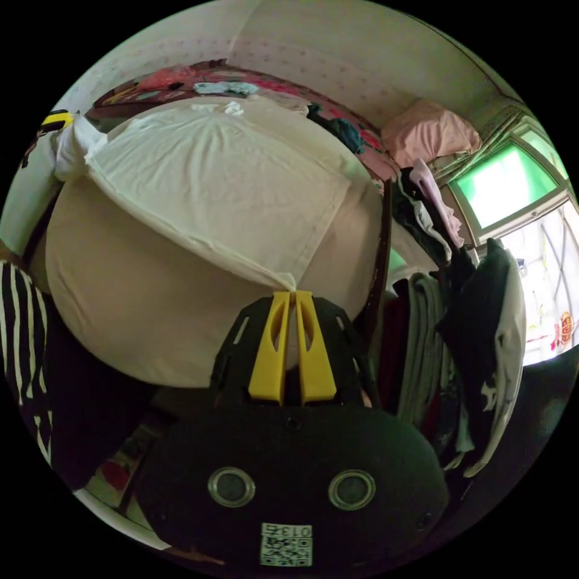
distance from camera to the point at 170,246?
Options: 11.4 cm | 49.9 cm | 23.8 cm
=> 23.8 cm
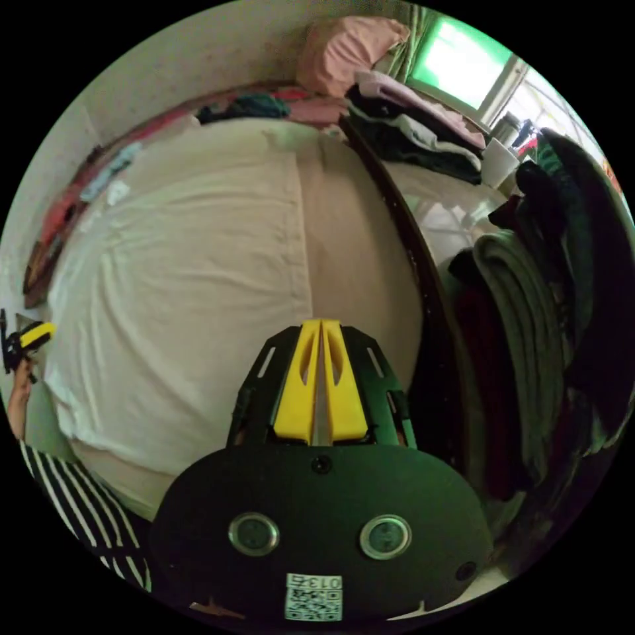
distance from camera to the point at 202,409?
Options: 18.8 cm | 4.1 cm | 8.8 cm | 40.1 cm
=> 18.8 cm
